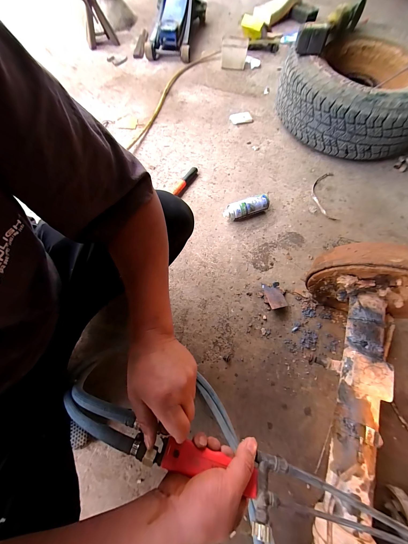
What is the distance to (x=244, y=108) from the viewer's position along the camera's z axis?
41.23 inches

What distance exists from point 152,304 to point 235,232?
0.59m

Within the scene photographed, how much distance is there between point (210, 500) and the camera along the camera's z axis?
21.5cm

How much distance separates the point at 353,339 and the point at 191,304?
0.46 metres

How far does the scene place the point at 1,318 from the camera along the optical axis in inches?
7.82

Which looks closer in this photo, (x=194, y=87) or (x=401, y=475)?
(x=401, y=475)

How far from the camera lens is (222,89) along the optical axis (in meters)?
1.08

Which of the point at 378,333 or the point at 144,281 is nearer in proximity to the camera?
the point at 144,281

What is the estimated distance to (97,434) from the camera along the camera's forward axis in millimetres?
282

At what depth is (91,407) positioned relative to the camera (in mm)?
300

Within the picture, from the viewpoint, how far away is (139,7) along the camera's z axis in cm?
136.5

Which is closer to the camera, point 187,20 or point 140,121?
point 140,121

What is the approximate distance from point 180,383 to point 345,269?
0.47 metres

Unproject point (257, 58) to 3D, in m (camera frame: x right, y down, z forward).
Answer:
(0.301, -1.208, 1.142)

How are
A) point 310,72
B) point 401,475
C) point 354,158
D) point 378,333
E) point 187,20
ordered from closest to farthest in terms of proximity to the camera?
1. point 378,333
2. point 401,475
3. point 310,72
4. point 354,158
5. point 187,20

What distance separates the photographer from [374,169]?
89.0 cm

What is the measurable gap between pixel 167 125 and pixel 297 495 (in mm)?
1450

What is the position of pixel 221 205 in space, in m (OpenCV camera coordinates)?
(0.071, -0.277, 0.844)

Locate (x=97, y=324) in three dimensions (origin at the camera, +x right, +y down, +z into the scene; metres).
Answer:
(-0.350, 0.170, 0.660)

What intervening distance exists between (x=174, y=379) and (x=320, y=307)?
0.62m

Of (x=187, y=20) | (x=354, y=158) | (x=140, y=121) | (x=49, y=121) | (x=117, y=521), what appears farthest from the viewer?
(x=187, y=20)

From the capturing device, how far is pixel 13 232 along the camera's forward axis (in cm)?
20.6

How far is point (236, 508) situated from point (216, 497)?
0.093 feet
